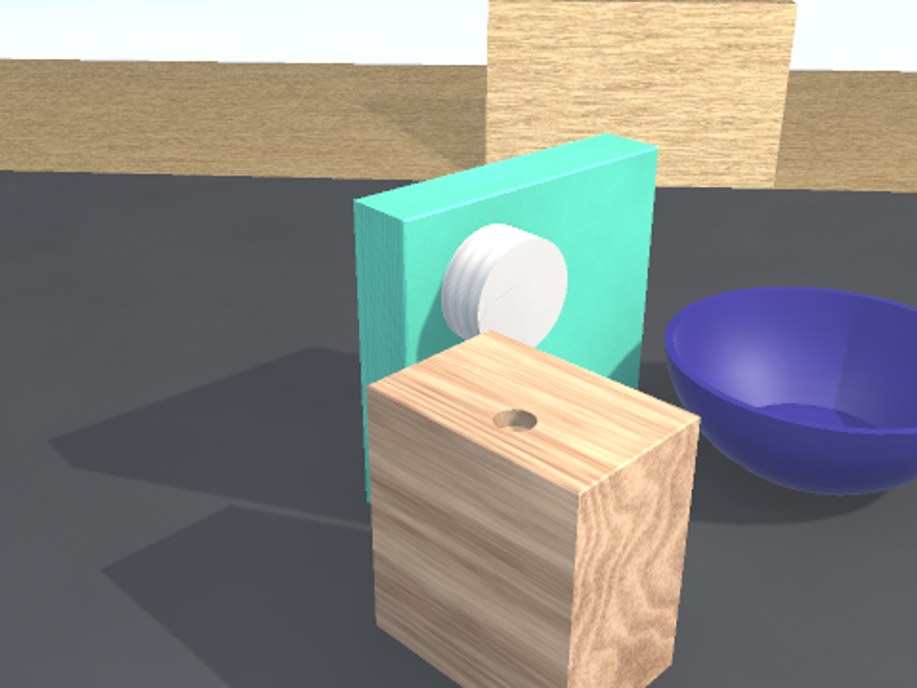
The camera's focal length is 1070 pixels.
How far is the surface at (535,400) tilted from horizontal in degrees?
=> 0
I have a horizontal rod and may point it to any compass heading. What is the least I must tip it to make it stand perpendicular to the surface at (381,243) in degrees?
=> 0
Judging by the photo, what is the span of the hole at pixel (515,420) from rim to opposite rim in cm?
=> 1.0
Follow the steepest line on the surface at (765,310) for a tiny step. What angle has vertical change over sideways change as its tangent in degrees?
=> 75
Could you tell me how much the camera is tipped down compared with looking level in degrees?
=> 26
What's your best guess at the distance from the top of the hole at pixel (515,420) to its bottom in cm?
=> 0.5
